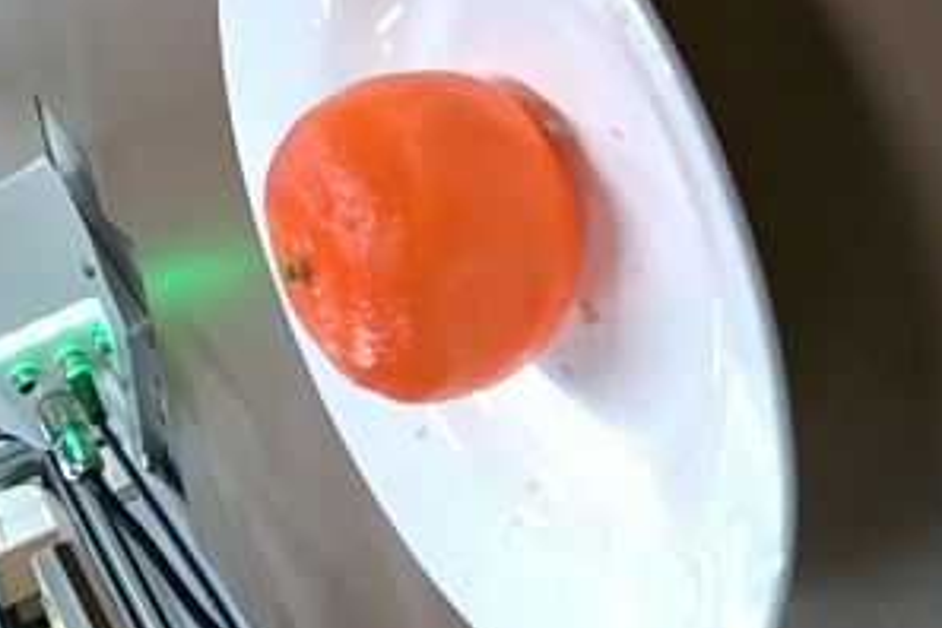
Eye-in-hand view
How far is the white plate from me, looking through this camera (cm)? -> Looks like 28.8cm.
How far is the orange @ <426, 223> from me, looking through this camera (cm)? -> Looks like 23.9cm.
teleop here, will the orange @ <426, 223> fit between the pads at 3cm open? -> No.
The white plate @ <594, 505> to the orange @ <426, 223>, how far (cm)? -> Best guess: 9.1cm.
